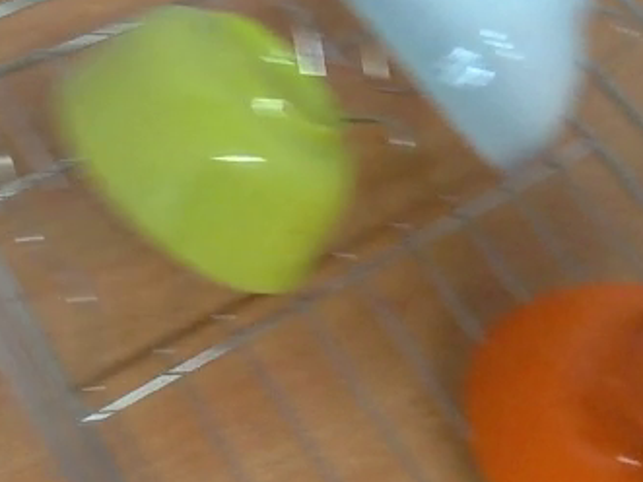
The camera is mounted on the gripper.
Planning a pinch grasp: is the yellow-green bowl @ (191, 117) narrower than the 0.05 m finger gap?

nope

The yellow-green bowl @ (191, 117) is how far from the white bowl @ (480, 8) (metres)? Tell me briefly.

My estimate is 0.12 m.

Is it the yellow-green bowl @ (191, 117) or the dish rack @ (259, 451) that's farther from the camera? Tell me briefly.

The dish rack is more distant.

